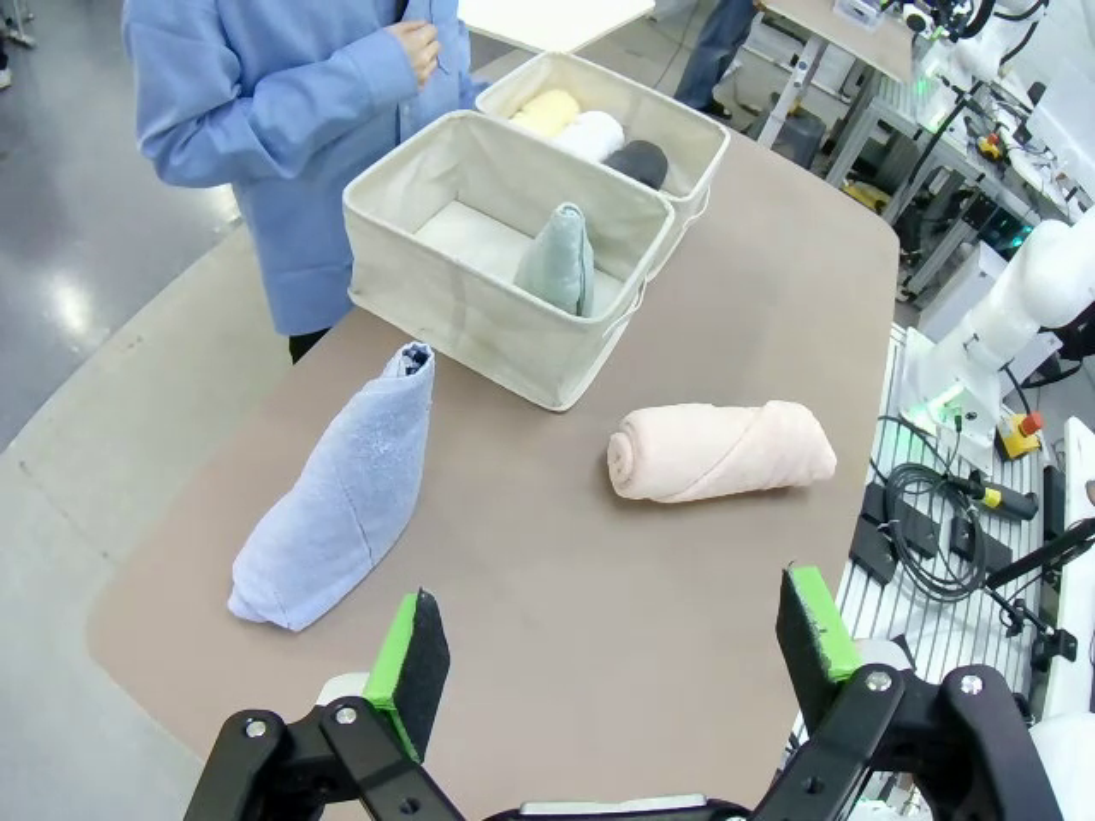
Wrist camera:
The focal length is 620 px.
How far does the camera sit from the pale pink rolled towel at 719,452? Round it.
I'd say 55 cm.
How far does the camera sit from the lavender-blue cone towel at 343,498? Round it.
I'd say 42 cm.
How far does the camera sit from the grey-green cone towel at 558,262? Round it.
I'd say 56 cm.
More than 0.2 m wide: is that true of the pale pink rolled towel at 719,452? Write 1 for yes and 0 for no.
0
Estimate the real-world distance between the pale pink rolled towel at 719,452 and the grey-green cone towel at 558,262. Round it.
Roughly 23 cm in a straight line.
